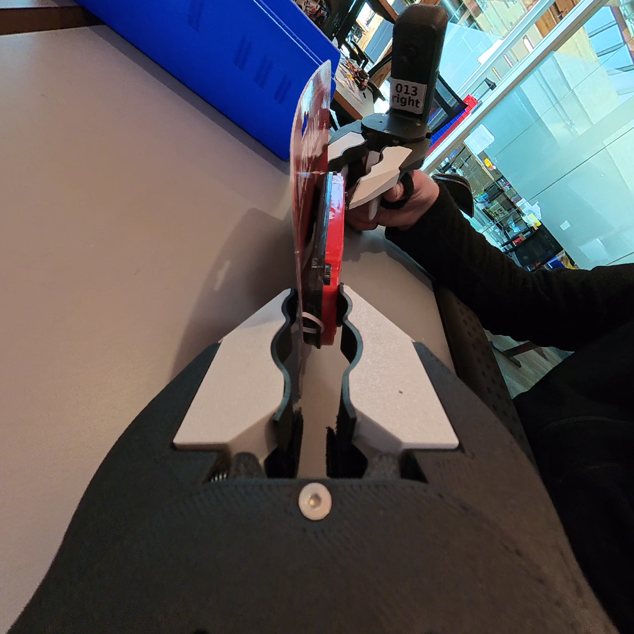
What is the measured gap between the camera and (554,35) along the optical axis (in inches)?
109.36

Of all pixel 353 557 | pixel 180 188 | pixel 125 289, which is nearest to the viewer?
pixel 353 557

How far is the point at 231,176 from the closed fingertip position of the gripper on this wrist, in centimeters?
18.7

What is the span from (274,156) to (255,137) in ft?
0.097

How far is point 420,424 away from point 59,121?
27.9 centimetres

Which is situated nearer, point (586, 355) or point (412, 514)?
point (412, 514)

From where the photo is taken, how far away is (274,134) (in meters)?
0.320

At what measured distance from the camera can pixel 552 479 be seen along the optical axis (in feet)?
0.978

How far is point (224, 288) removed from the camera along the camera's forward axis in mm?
193

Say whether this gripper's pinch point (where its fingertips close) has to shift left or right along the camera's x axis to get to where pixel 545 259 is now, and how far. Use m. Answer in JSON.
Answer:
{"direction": "right", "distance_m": 1.992}

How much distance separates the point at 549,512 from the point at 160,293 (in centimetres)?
18.7

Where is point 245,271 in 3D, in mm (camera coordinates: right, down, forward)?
(-57, -37, 213)

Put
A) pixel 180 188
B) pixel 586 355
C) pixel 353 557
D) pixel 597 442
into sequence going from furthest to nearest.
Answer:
1. pixel 586 355
2. pixel 597 442
3. pixel 180 188
4. pixel 353 557

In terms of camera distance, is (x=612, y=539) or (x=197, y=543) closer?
(x=197, y=543)

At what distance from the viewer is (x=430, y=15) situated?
225 millimetres

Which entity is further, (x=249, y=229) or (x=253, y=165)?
(x=253, y=165)

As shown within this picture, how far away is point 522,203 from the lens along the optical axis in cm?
378.4

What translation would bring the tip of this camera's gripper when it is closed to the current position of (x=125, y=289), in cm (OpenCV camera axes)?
(-11.0, 0.0, 0.0)

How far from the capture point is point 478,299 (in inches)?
16.72

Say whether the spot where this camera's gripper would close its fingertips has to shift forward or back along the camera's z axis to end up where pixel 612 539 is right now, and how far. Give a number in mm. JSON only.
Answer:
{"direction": "forward", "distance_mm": 96}

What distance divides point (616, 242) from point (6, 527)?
2.678 metres

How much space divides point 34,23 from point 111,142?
0.126m

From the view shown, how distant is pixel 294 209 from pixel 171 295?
103 mm

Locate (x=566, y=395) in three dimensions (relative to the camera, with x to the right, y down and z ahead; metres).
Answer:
(0.316, 0.099, 0.337)

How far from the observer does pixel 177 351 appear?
15.3 cm

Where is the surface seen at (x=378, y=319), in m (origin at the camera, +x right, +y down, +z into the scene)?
(0.025, 0.001, 0.106)

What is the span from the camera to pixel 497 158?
3.157 meters
